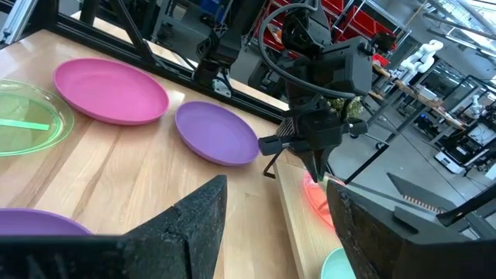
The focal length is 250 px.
Q: Please report the left/right offset of the translucent pale-green plate located at [36, 115] from the gripper. Use millimetres.
A: Left: 322mm.
Q: how far left or right do the fingers have to go to be in line with the purple plate located at [215, 132]
Use millimetres.
A: Left: 83mm.
Q: After going 200mm forward, am I still short of the purple plate located at [215, 132]?
A: Yes.
Q: How far does the hand need to go straight ahead to be even with the translucent pale-green plate located at [36, 115] in millimetres?
A: 259mm.
